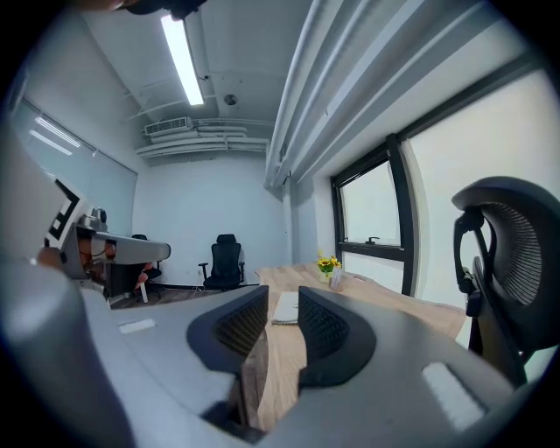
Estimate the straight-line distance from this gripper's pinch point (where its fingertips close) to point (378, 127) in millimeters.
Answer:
1106

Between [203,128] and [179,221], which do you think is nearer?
[203,128]

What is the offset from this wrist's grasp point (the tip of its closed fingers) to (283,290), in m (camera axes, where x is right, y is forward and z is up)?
(0.017, 0.669, -0.382)

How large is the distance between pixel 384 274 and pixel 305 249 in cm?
111.0

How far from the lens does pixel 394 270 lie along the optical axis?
0.842m

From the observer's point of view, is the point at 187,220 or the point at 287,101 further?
the point at 187,220

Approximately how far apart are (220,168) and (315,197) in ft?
6.531

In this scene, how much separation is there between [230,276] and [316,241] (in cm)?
140.8

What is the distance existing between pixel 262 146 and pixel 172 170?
193.1 centimetres

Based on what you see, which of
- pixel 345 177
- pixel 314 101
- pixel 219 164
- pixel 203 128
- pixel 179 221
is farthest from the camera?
pixel 219 164

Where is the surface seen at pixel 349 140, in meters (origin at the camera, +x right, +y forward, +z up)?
(0.523, 0.869, 0.635)

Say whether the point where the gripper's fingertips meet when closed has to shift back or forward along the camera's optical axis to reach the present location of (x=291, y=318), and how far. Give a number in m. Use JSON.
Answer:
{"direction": "forward", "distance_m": 0.354}

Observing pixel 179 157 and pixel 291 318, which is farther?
pixel 179 157

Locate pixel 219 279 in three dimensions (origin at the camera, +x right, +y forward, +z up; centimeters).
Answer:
(-92.4, 173.4, -84.4)

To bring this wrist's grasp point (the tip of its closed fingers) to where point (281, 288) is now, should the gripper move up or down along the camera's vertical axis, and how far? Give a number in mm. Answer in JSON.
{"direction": "down", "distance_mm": 384}

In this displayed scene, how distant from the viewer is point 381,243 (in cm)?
101.2

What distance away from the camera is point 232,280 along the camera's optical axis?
1.733m

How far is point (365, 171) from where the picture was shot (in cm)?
107.7

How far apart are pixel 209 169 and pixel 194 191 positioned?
525 millimetres

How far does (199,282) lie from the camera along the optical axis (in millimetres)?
2139

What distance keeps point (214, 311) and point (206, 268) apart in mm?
2657

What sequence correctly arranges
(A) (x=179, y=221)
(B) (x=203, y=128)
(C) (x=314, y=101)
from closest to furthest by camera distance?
(C) (x=314, y=101) → (B) (x=203, y=128) → (A) (x=179, y=221)

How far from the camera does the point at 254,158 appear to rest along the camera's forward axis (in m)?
2.530

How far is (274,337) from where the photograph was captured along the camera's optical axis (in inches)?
14.82

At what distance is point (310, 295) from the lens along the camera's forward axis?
8.9cm

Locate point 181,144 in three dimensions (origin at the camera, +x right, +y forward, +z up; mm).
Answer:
(-1871, 1892, 1433)

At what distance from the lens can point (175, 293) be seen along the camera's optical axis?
183.3 centimetres
